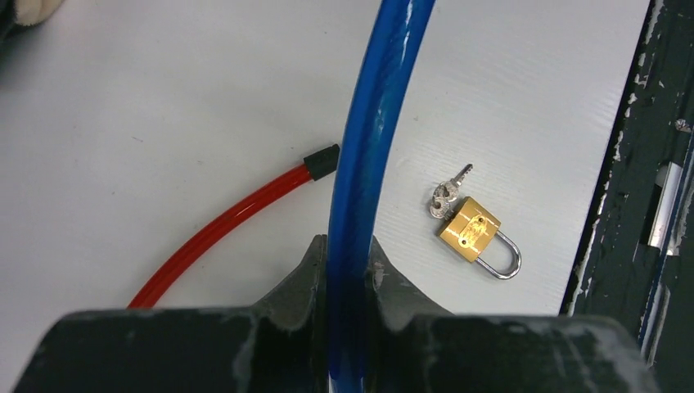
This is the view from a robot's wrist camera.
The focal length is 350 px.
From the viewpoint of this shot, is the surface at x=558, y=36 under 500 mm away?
Yes.

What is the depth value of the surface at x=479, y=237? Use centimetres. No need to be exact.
25 cm.

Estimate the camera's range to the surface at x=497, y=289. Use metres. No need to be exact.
0.26 m.

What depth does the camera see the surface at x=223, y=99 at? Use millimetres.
242 mm.

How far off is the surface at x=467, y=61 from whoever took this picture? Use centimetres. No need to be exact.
26 cm.

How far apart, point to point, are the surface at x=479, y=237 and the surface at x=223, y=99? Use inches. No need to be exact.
8 in.

